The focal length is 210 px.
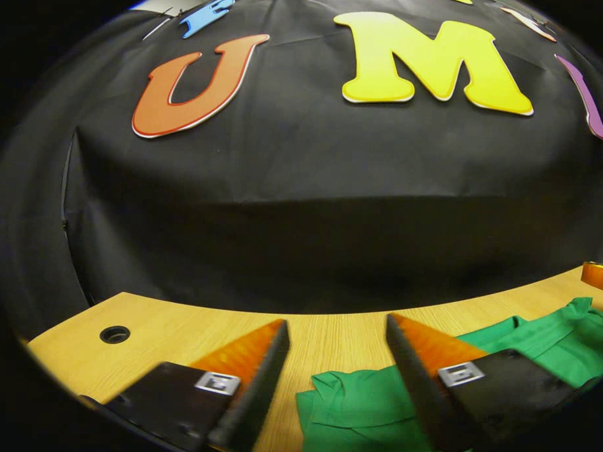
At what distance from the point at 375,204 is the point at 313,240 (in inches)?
4.19

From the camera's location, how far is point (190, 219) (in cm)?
33.3

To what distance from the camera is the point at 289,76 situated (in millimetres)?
267

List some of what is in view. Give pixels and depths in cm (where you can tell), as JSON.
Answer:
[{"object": "booth wall", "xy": [341, 189], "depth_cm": 27.6}, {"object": "table", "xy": [328, 333]}]

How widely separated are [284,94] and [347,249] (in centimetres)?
29.7

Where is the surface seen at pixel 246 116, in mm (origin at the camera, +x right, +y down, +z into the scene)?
(-95, -195, 285)

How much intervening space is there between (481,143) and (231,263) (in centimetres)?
48.1

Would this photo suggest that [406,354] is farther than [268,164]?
No

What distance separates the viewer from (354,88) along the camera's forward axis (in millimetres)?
249

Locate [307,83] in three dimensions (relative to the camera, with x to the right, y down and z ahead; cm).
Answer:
(-0.5, -25.8, 26.4)

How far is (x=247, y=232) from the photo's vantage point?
32.1 centimetres

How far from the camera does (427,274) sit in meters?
0.282

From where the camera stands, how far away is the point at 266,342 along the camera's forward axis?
0.335ft

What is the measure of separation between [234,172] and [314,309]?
0.276m

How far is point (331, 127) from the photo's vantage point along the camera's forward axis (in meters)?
0.268

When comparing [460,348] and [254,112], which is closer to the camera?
[460,348]

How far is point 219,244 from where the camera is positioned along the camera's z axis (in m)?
0.335
